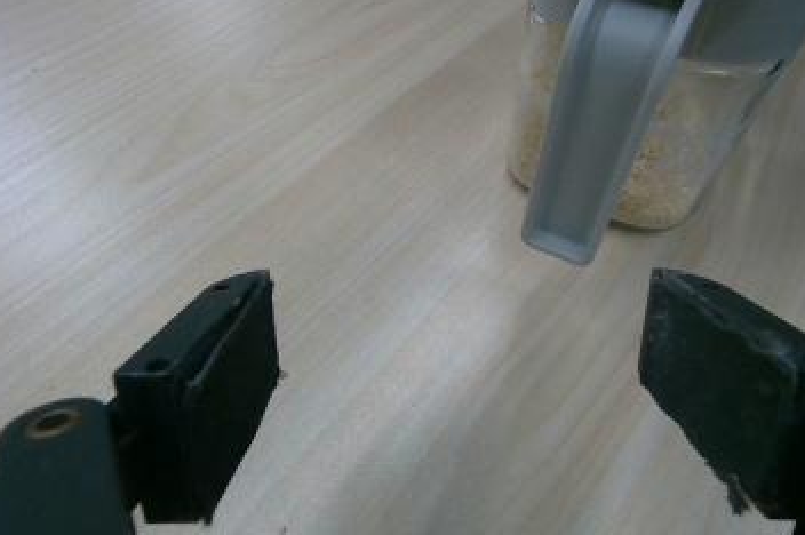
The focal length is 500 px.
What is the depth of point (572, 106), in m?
0.12
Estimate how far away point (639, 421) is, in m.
0.14
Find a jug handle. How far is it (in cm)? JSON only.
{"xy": [632, 24], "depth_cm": 10.5}
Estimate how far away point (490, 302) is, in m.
0.16
